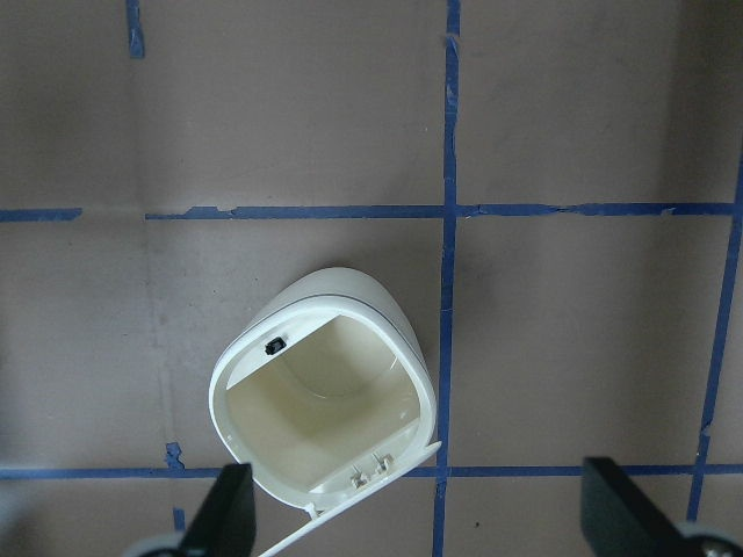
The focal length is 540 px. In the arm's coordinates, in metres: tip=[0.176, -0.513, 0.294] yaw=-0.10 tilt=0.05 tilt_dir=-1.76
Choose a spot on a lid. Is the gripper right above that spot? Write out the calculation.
Lid: pixel (390, 469)
Spot straight below the gripper: (395, 331)
Error right in the picture ~ -0.004 m
Error up in the picture ~ -0.090 m
Picture right, in the arm's axes = (cos(yaw), sin(yaw)) = (cos(-0.10), sin(-0.10)) = (0.995, -0.100)
Picture up, in the arm's axes = (-sin(yaw), cos(yaw)) = (0.100, 0.995)
Move = error right * picture right + error up * picture up = -0.004 * (0.995, -0.100) + (-0.090) * (0.100, 0.995) = (-0.013, -0.089) m
Goal = tip + move = (0.176, -0.513) + (-0.013, -0.089) = (0.163, -0.602) m
Length of the move = sqrt((-0.013)**2 + (-0.089)**2) = 0.090 m
Lined up (within 0.02 m)? 0.090 >= 0.02, so no
